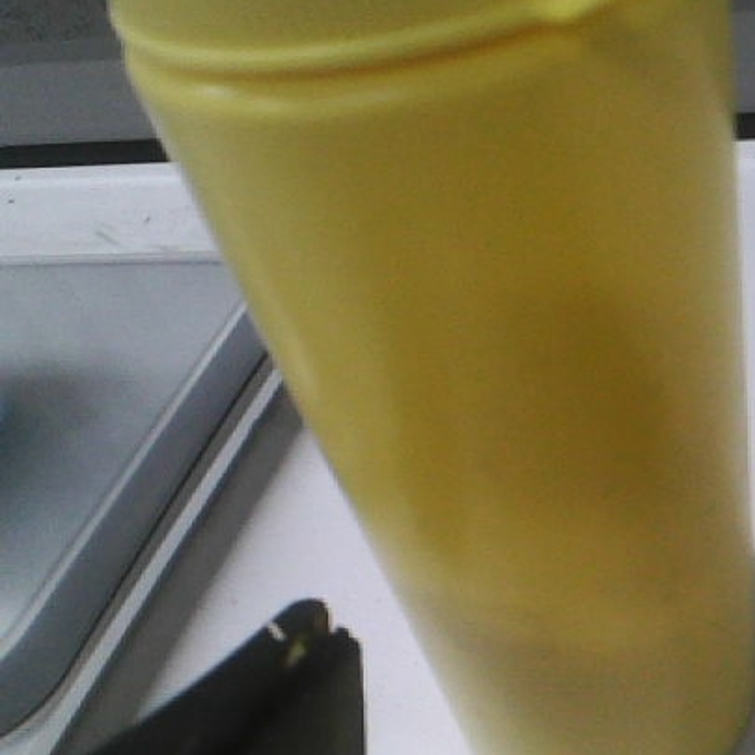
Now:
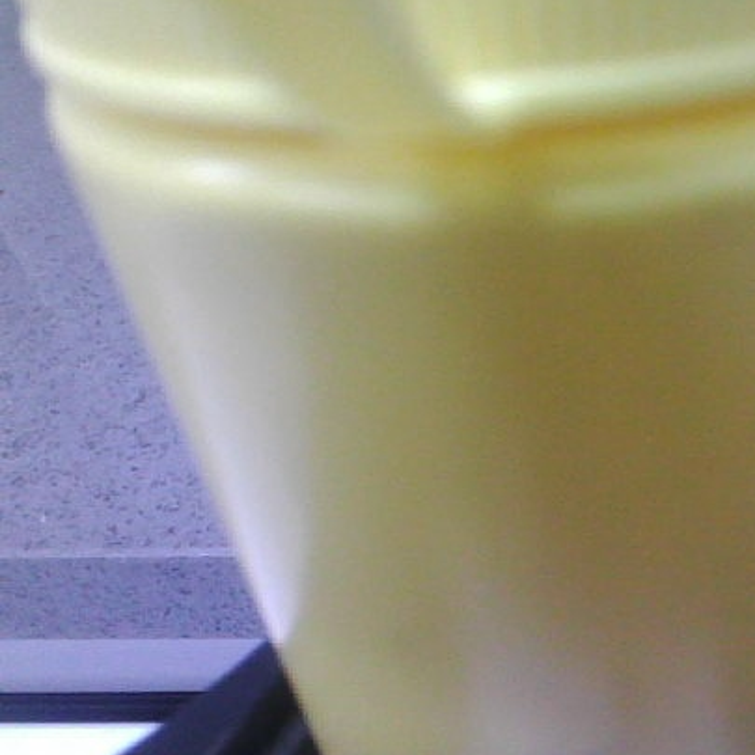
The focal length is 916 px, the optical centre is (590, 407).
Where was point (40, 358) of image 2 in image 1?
out of view
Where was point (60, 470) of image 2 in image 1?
out of view
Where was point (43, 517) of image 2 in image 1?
out of view
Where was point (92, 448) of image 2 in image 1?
out of view
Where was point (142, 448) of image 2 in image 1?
out of view
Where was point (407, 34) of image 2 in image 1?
out of view
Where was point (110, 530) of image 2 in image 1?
out of view
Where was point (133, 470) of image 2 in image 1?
out of view
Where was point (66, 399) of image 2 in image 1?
out of view
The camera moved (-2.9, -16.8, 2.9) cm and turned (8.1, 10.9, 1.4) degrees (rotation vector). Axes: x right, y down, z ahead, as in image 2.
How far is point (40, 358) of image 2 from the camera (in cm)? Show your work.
Match in image 1: out of view, so can't triangulate
Estimated depth ≈ 39.3 cm
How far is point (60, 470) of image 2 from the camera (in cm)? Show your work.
Match in image 1: out of view, so can't triangulate
Estimated depth ≈ 32.8 cm
